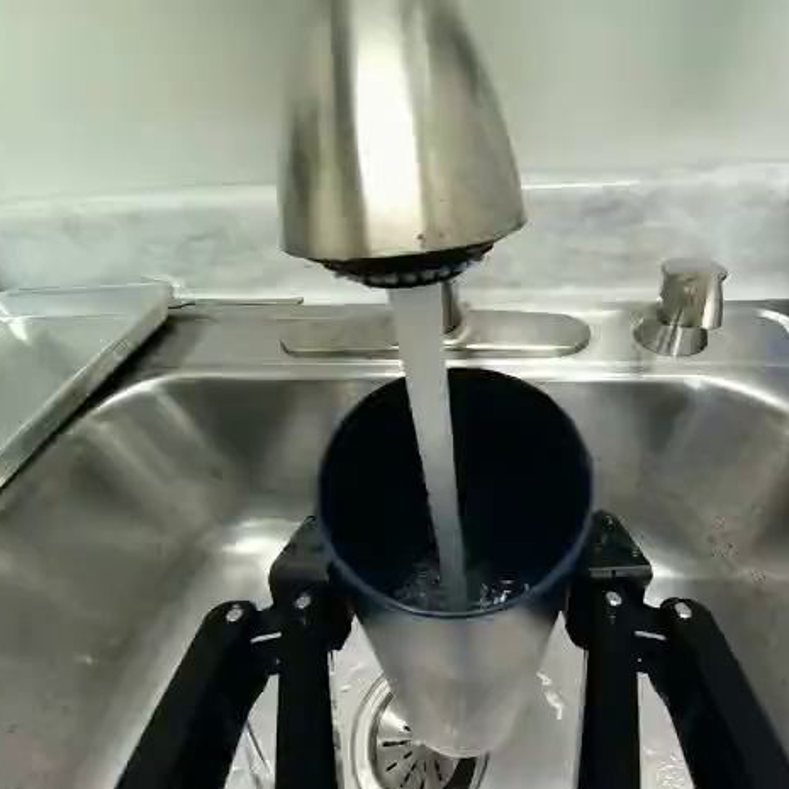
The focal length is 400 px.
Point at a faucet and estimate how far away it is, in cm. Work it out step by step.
Position in the image: (674, 326)
Edges: (661, 297), (720, 323)
Size in pixels = √((720 - 661)² + (323 - 297)²) = 64 px
Actual size ≈ 4.4 cm
Distance = focal length × actual size / size in pixels = 400 × 4.4 / 64 = 27.5 cm
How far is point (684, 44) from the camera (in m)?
0.279
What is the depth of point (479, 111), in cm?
7.9
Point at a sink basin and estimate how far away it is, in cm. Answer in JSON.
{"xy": [781, 504], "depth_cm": 27.7}
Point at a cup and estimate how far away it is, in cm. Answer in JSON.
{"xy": [460, 669], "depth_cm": 11.1}
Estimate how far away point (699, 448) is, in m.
0.309
